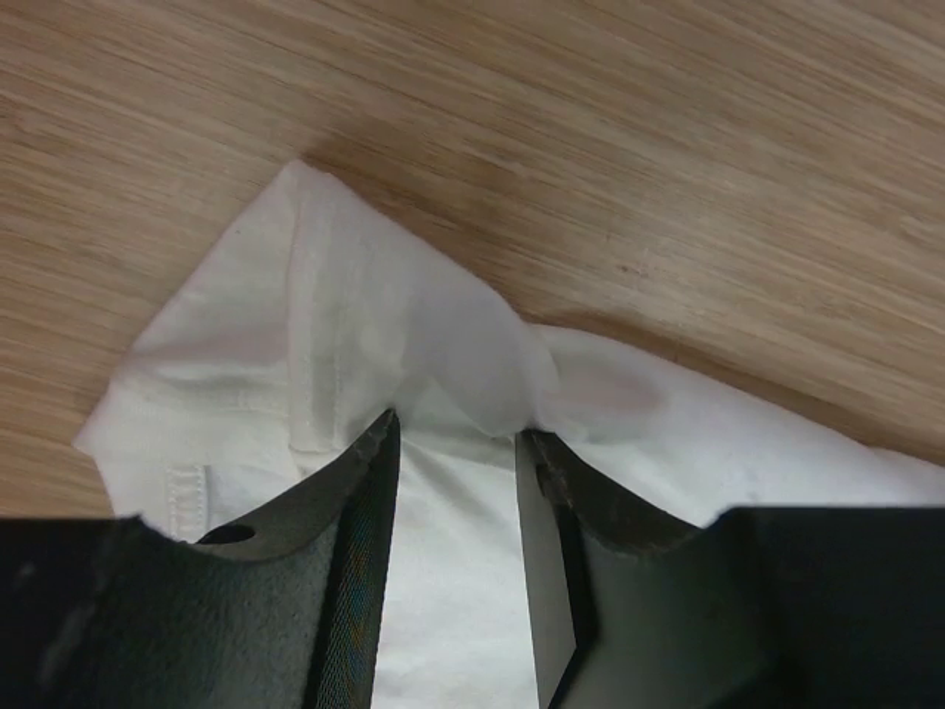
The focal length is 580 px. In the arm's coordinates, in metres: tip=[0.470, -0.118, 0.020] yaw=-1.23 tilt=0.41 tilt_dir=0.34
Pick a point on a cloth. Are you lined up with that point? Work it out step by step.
Cloth: pixel (319, 318)
Spot straight below the gripper: (460, 428)
Gap right in the picture ≈ -0.032 m
Gap up in the picture ≈ 0.032 m
Picture right, in the arm's axes = (cos(yaw), sin(yaw)) = (cos(-1.23), sin(-1.23)) = (0.334, -0.942)
Picture up, in the arm's axes = (-sin(yaw), cos(yaw)) = (0.942, 0.334)
Move = gap right * picture right + gap up * picture up = -0.032 * (0.334, -0.942) + 0.032 * (0.942, 0.334) = (0.019, 0.041) m
Goal = tip + move = (0.470, -0.118) + (0.019, 0.041) = (0.489, -0.077) m
Length of the move = sqrt(0.019^2 + 0.041^2) = 0.045 m
Lined up (within 0.02 m)? 0.045 >= 0.02, so no
